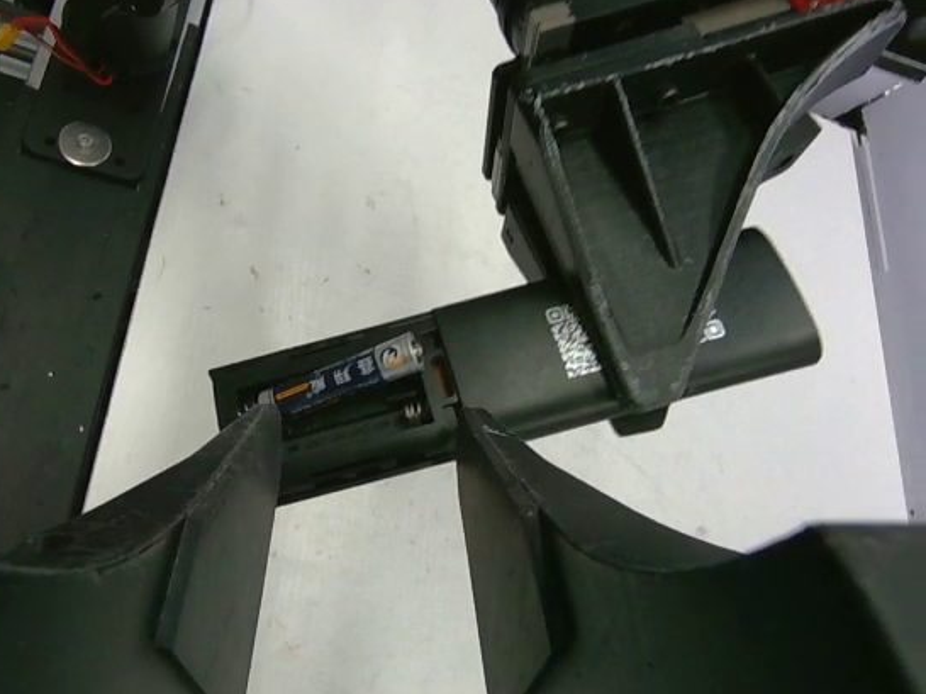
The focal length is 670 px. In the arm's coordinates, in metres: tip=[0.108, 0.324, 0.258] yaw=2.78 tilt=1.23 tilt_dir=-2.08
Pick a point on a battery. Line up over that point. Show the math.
Battery: pixel (396, 358)
Where the gripper would land: (345, 435)
Gap right in the picture ≈ 0.009 m
Gap up in the picture ≈ 0.017 m
Picture right, in the arm's axes = (cos(yaw), sin(yaw)) = (cos(2.78), sin(2.78)) = (-0.935, 0.354)
Picture up, in the arm's axes = (-sin(yaw), cos(yaw)) = (-0.354, -0.935)
Move = gap right * picture right + gap up * picture up = 0.009 * (-0.935, 0.354) + 0.017 * (-0.354, -0.935) = (-0.014, -0.013) m
New position = tip + move = (0.108, 0.324) + (-0.014, -0.013) = (0.094, 0.311) m
Length of the move = sqrt((-0.014)^2 + (-0.013)^2) = 0.019 m
Already lined up (within 0.02 m)? 0.019 < 0.02, so yes
